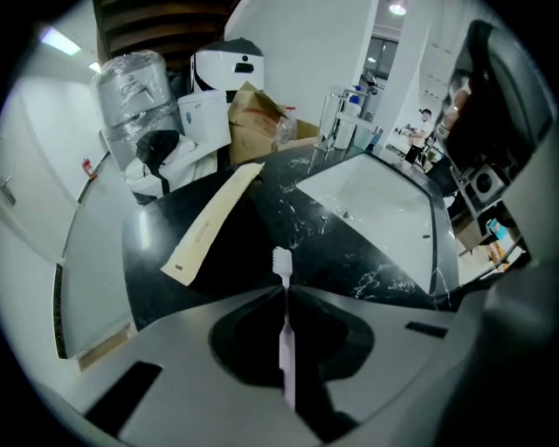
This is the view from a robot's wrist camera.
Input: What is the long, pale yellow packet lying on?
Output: The black marble-patterned counter
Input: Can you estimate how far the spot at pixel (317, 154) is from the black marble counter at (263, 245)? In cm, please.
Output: 27.2
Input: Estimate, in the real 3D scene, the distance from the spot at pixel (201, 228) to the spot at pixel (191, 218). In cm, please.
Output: 3.5
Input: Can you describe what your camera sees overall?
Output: My gripper is holding a pale toothbrush in front of a black marble-patterned counter with a white rectangular sink set into it. A long, pale yellow packet lies on the counter, and a cardboard box and a plastic-wrapped object are behind it. Farther back on the right, a person in a cap is visible in a bright room.
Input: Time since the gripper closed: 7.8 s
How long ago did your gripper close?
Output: 7.8 s
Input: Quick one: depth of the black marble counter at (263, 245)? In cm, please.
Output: 13.5
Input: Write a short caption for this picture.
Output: Gripper holding a toothbrush by a sink
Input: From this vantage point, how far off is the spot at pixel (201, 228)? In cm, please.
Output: 12.5
